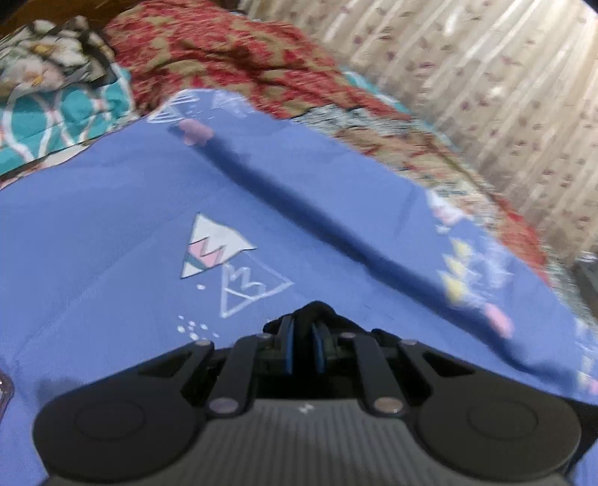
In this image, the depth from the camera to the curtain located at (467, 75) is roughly 0.73 metres.
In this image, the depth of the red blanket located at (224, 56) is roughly 0.46 metres.
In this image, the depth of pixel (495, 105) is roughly 0.75 metres.
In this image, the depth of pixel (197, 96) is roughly 0.41 metres.
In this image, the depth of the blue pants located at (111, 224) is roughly 0.24 metres.
